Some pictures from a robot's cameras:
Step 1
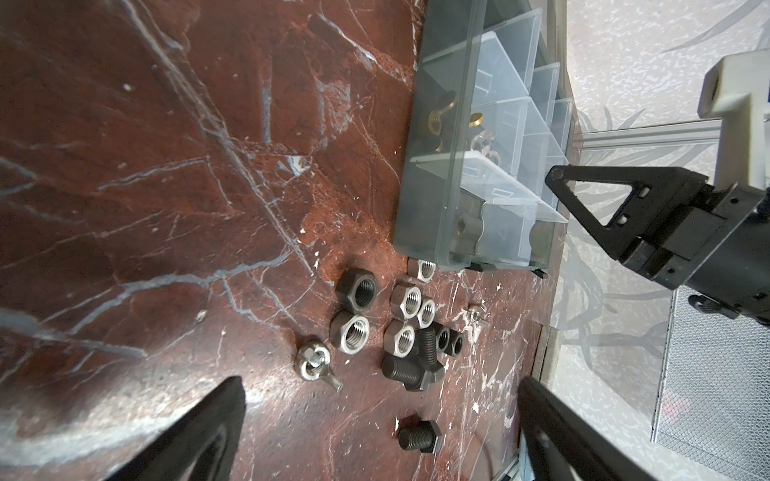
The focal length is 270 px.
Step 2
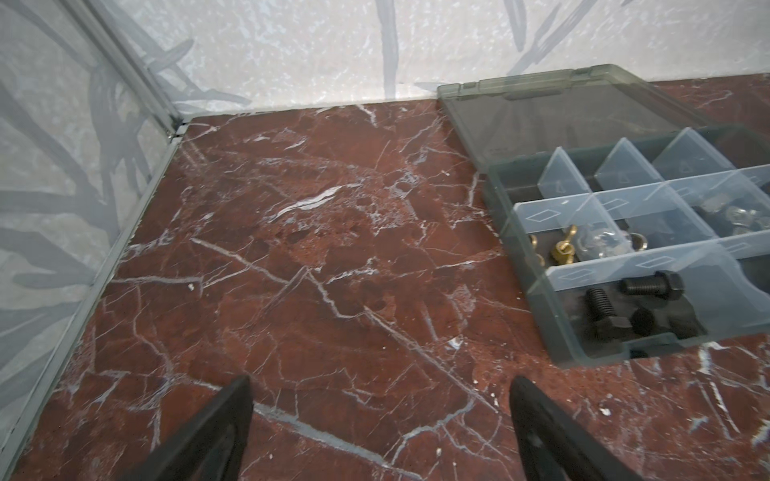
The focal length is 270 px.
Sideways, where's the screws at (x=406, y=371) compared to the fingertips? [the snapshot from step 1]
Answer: Roughly 19 millimeters right for the screws at (x=406, y=371).
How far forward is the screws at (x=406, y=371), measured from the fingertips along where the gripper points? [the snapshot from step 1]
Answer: 83 millimeters from the fingertips.
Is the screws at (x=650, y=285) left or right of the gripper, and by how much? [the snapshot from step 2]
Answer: Maybe 252 millimeters right.
